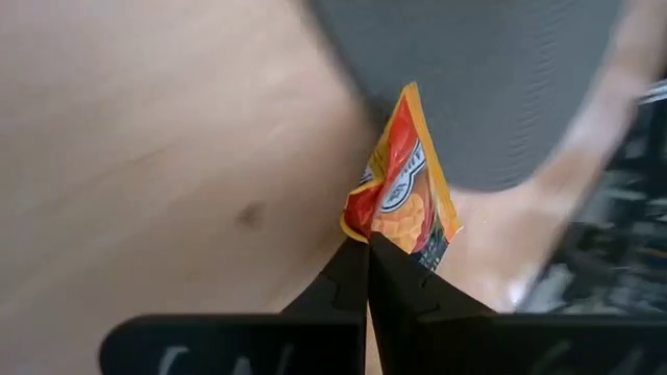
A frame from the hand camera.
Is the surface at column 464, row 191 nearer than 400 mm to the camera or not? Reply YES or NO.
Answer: YES
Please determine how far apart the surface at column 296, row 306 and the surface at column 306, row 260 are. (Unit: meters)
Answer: 0.055 m
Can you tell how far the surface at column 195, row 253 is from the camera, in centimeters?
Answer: 8.9 cm
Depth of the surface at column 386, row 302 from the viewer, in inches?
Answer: 3.1 in
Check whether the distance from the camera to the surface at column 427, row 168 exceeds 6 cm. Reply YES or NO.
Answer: YES
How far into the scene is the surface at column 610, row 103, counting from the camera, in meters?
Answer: 0.353 m
